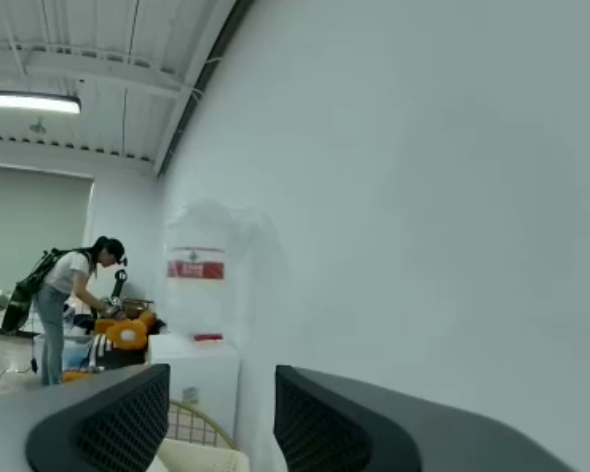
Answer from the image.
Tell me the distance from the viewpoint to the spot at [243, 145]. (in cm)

Roughly 98.5 cm from the viewpoint.

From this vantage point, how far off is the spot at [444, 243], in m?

About 0.353 m from the camera.

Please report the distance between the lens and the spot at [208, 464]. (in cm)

I'd estimate 36.3 cm.

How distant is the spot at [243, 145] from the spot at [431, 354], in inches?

Estimated: 37.6 in.

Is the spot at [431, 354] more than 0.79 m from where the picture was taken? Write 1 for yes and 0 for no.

0

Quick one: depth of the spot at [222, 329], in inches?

Depth: 29.0 in.

